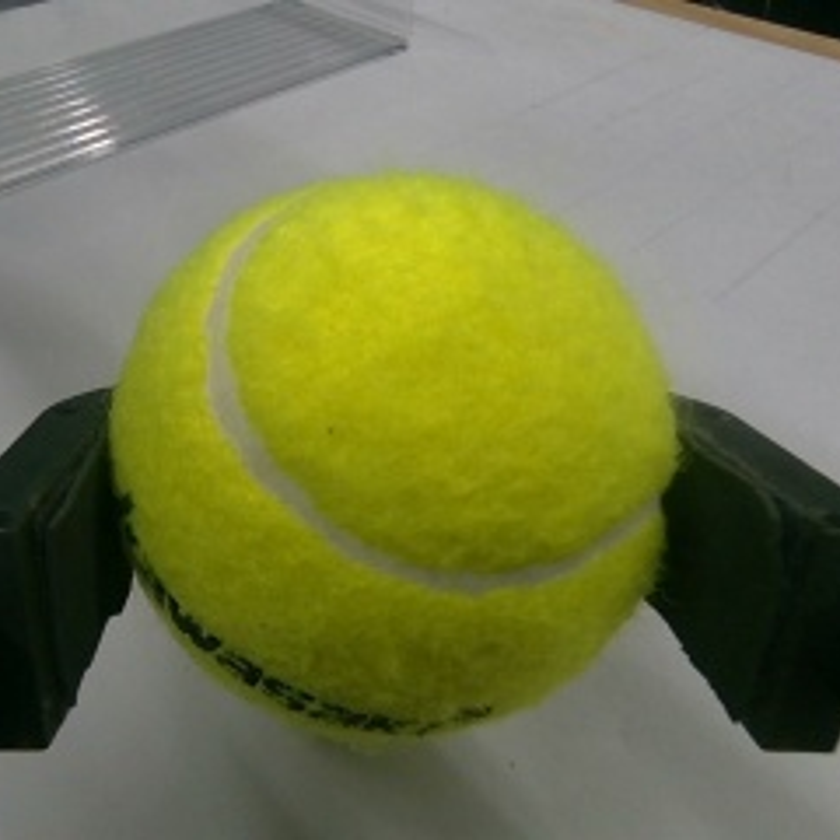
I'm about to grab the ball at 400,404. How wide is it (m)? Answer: 0.050 m
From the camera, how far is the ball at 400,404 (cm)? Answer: 5.6 cm
